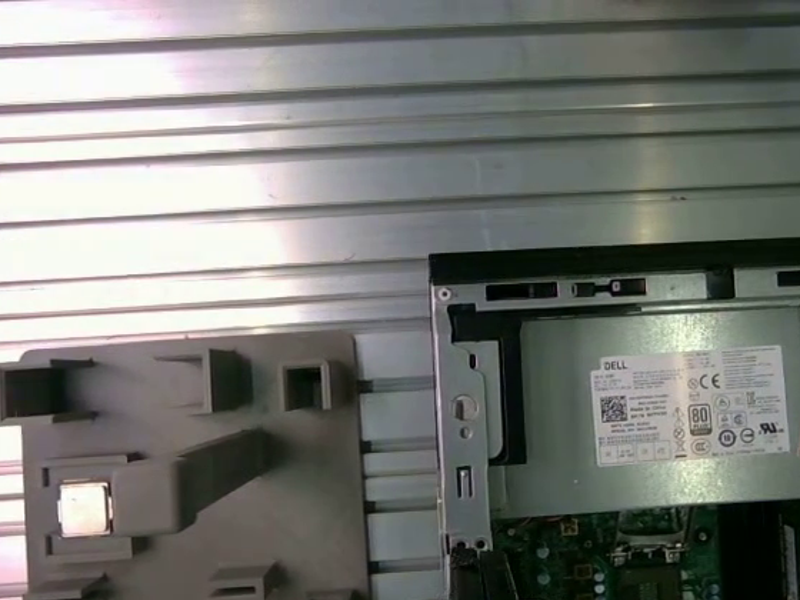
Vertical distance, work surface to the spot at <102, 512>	16 mm
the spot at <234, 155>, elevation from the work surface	0 mm
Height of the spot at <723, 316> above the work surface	158 mm
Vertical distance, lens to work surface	376 mm
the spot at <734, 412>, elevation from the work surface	157 mm
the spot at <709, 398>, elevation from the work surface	157 mm
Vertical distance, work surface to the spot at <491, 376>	170 mm
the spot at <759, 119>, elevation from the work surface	0 mm
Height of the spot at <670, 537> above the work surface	17 mm
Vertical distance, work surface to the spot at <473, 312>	168 mm
